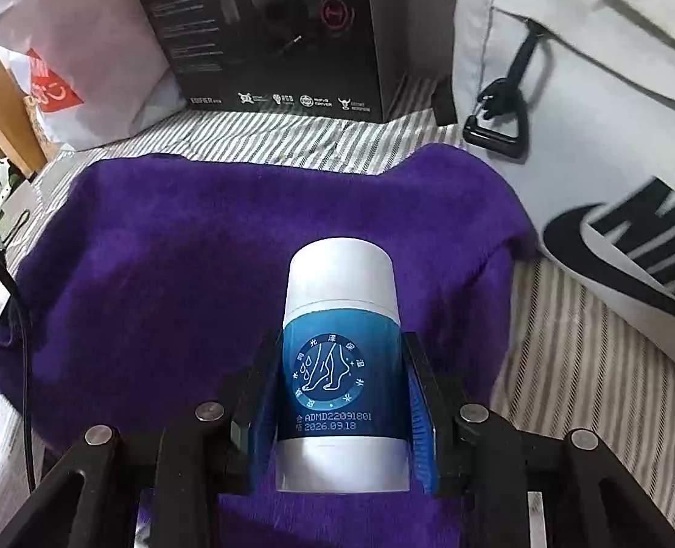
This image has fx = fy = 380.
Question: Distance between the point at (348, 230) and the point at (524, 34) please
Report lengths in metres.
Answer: 0.144 m

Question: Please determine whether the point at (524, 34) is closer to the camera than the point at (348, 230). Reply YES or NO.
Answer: YES

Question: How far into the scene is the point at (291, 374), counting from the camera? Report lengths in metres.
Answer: 0.097 m

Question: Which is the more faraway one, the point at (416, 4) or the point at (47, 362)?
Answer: the point at (416, 4)

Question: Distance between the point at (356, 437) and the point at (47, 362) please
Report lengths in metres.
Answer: 0.262 m

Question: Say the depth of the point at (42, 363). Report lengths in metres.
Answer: 0.216 m

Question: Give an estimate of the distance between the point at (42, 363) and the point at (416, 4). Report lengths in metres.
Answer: 0.423 m

